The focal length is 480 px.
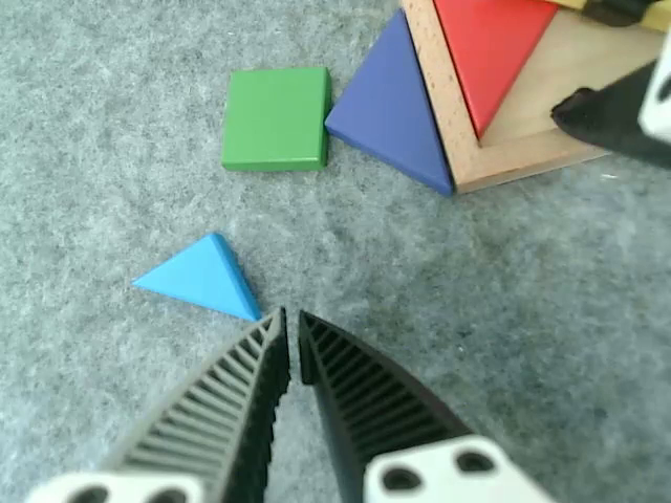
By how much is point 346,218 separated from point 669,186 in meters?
0.10

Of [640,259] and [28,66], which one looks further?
[28,66]

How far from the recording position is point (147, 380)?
0.582 feet

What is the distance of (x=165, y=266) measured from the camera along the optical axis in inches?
7.00

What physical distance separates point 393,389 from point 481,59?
4.78 inches

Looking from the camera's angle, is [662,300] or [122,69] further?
[122,69]

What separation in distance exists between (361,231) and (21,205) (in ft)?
0.46

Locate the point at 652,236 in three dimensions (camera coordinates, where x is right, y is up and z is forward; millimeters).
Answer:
(105, 3, 152)

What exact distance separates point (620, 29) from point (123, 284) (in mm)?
201

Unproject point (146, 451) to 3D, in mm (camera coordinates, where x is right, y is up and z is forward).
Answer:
(-31, -36, 84)

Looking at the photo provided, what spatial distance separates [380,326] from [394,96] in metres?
0.08

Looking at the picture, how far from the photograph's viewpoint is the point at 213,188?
184 millimetres

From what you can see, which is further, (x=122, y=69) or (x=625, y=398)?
(x=122, y=69)

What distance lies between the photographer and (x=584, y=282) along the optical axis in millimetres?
154

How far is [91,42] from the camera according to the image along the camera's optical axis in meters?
0.21

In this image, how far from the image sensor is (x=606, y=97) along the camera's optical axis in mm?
118

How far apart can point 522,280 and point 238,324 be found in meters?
0.10

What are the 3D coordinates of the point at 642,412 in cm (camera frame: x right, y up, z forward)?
(9.8, -5.1, 14.7)

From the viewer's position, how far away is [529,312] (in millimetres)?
156

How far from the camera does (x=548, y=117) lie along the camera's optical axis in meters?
0.16

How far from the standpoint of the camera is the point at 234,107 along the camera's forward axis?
0.588 ft
